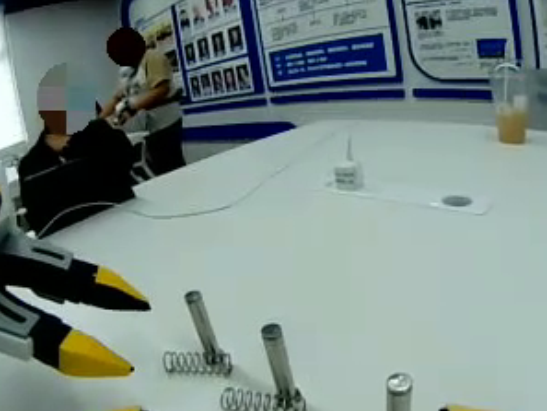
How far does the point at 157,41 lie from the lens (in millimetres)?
3952

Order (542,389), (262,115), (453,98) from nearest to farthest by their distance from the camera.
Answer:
(542,389)
(453,98)
(262,115)

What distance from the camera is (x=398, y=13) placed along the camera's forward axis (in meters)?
2.051

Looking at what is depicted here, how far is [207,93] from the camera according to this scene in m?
3.664

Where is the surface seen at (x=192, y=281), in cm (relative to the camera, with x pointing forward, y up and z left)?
(39.5, -7.8, 8.6)

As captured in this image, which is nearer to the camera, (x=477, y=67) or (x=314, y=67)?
(x=477, y=67)

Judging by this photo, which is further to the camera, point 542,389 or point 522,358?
point 522,358

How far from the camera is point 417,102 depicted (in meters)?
2.222

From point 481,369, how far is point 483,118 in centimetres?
212.6

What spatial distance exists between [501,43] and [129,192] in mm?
1962

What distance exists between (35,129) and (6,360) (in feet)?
15.295

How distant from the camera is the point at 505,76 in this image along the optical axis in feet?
2.235

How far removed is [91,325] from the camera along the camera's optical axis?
1.121 feet

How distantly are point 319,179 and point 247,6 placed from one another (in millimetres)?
2727

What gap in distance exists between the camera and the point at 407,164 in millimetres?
666

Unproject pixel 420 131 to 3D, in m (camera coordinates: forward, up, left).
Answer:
(0.934, 0.194, -0.375)

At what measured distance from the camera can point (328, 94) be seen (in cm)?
267.5

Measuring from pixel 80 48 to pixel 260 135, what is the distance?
9.293ft

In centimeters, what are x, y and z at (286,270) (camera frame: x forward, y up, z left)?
(38.5, -6.5, -1.3)

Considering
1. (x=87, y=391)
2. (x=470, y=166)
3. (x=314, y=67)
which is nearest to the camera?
(x=87, y=391)

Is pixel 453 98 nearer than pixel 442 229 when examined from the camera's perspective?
No

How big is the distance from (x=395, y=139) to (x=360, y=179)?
0.368m

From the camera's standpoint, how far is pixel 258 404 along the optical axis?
8.65 inches
